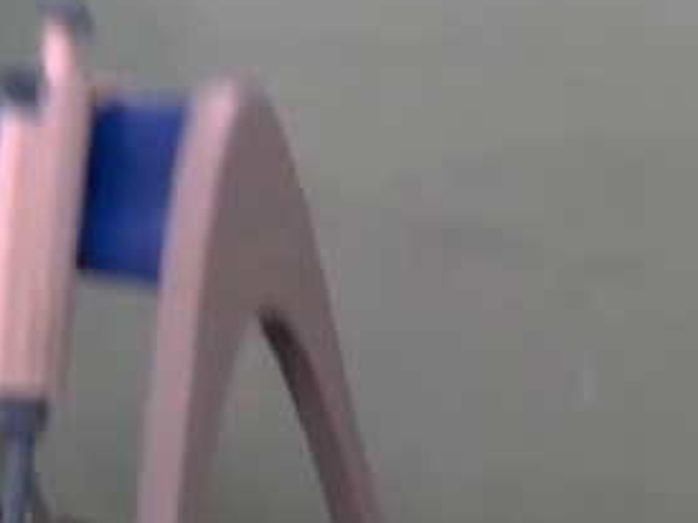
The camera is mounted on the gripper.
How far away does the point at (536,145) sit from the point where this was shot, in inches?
Close to 28.4 inches.
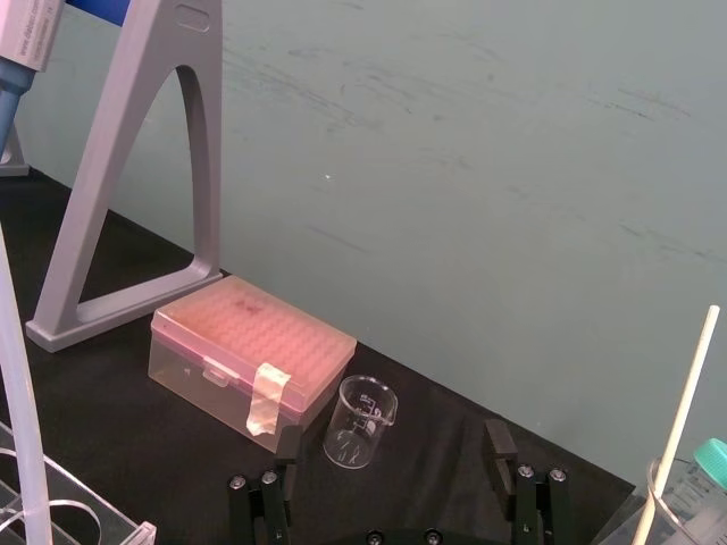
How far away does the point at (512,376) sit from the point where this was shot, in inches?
Close to 26.6 inches.
